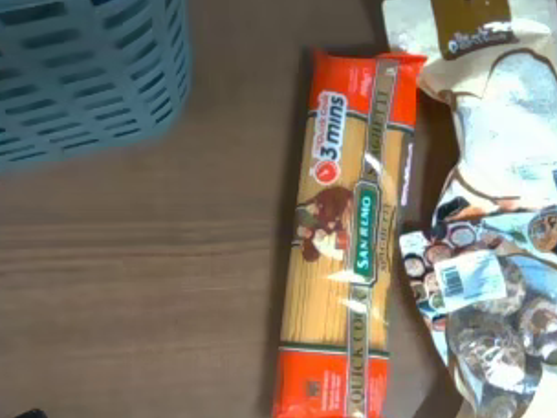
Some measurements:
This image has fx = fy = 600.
distance camera the point at (380, 242)
Answer:
0.456 m
Work out how far the point at (391, 195) is from the camera's viewpoint.
Answer:
0.464 m
The point at (279, 230) is how far from the camera?
Answer:
0.483 m
How far does the point at (244, 57) lie from the point of view of this shot?
Answer:
0.516 m
